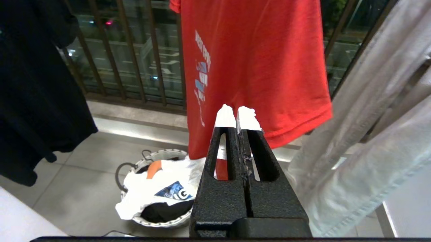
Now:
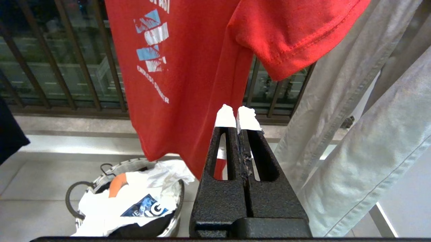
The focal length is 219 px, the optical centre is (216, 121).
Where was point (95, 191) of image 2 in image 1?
[136, 171]
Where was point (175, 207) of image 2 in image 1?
[195, 196]
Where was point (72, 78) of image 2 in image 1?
[125, 74]
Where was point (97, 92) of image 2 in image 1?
[143, 85]
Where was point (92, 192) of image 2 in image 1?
[134, 171]
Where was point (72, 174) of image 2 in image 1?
[119, 152]
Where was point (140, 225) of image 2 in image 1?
[169, 204]
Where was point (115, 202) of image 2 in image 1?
[151, 183]
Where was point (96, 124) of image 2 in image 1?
[141, 114]
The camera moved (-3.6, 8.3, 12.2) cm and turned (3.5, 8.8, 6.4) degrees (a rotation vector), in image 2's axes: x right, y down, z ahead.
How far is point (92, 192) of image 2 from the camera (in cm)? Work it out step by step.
Match in image 1: (134, 171)
Lens distortion: small
Without the rotation = (134, 171) rotated by (-3.5, -8.8, -6.4) degrees = (99, 201)
Parallax in y = 201 - 192 = 9 px, too small to triangulate
Depth by eye ≈ 85.3 cm
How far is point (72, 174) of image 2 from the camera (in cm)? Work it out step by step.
Match in image 1: (119, 152)
Lens distortion: small
Without the rotation = (119, 152) rotated by (-3.5, -8.8, -6.4) degrees = (79, 183)
Parallax in y = 183 - 174 = 9 px, too small to triangulate
Depth by eye ≈ 125.6 cm
